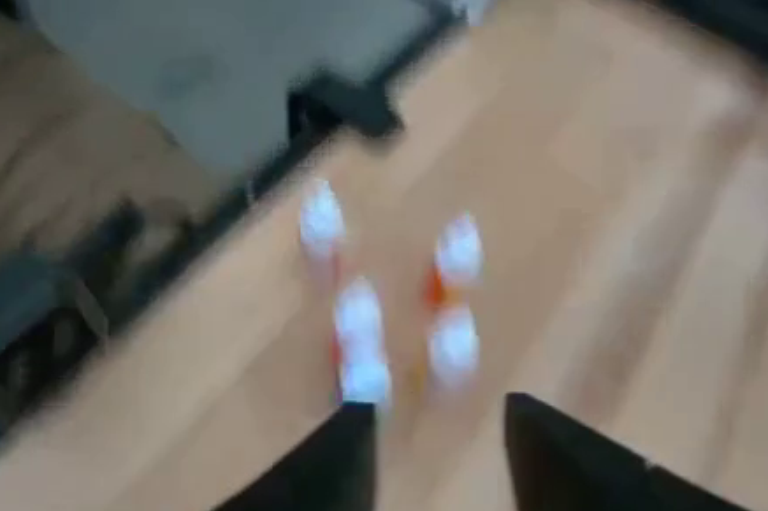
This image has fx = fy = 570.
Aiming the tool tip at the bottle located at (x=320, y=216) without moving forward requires 37 millimeters left and 14 millimeters up.
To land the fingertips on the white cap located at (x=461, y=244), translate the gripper 18 millimeters right, 4 millimeters up and 122 millimeters forward.
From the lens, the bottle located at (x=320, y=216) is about 220 millimeters away.
